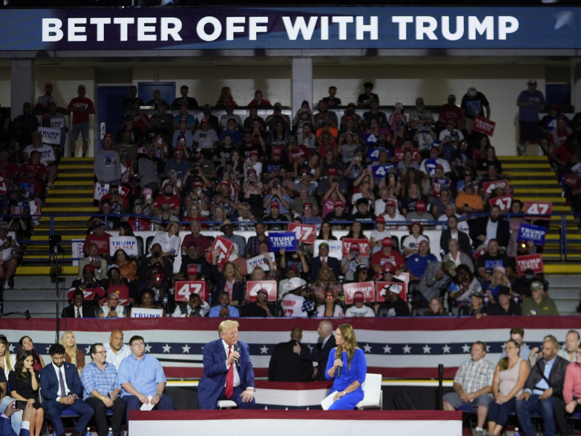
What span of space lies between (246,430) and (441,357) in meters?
4.88

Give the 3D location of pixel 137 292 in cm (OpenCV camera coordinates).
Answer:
(-259, 127, 1676)

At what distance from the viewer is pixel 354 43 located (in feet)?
70.3

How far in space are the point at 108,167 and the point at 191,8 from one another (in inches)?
158

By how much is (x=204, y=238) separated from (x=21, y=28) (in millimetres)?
7139

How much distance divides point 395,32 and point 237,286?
25.1 ft

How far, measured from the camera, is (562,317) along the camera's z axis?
14383 millimetres

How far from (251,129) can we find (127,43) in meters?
3.27

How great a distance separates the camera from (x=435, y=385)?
13815mm

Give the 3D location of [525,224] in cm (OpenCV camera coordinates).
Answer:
(425, 12, 1793)

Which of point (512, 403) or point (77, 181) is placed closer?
point (512, 403)

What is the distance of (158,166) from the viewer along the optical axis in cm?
2105

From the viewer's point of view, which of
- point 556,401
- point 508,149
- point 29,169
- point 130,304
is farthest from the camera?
point 508,149

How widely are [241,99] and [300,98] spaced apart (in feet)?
14.2

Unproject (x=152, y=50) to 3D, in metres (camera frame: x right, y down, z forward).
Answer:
(-3.02, -3.67, 21.61)

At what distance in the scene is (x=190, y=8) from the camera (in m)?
21.5

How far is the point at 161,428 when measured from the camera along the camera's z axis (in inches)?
417

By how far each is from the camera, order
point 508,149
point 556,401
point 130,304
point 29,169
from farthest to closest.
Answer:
1. point 508,149
2. point 29,169
3. point 130,304
4. point 556,401

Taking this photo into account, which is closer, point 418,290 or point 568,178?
point 418,290

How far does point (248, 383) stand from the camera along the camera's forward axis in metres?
12.2

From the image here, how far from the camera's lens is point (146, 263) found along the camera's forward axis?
17291 mm

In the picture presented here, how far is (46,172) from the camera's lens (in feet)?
69.7

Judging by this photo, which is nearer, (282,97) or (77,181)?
(77,181)
